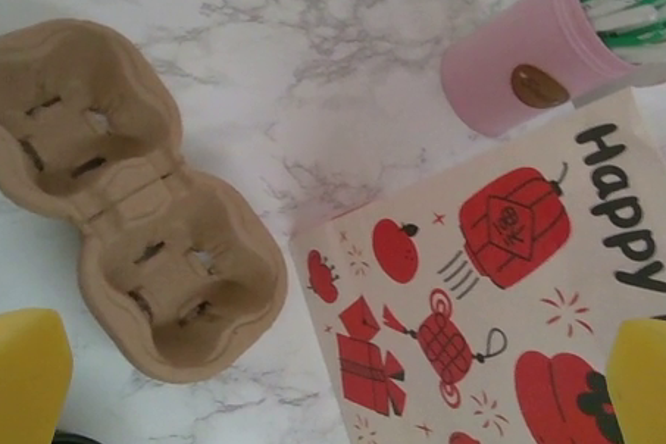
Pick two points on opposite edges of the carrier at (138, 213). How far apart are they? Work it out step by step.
Actual span ≈ 21.5 cm
Endpoints: (5, 34), (242, 353)
Span in the image = √((242 − 5)² + (353 − 34)²) = 397 px
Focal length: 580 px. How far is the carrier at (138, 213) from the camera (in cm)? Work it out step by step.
Distance = focal length × actual span ÷ span in the image = 580 × 21.5 ÷ 397 = 31.4 cm
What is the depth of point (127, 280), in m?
0.333
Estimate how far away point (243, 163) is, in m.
0.418
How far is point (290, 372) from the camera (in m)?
0.385
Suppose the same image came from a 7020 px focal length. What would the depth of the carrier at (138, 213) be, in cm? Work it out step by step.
Distance = focal length × actual span ÷ span in the image = 7020 × 21.5 ÷ 397 = 380.2 cm
